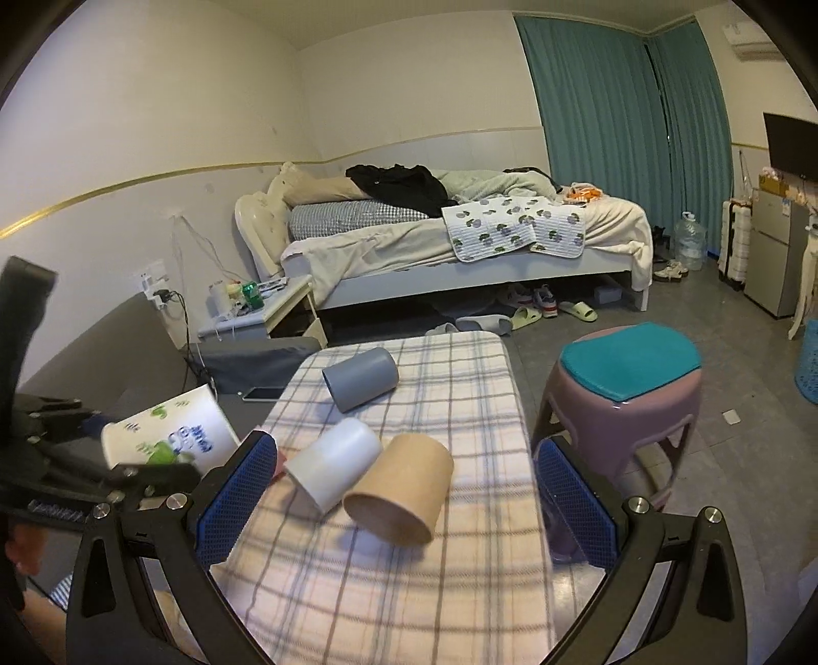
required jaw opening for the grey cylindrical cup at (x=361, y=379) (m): 0.071
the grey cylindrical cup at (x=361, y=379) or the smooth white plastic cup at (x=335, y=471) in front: smooth white plastic cup
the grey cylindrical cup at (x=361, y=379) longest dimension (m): 0.105
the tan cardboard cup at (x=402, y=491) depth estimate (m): 0.235
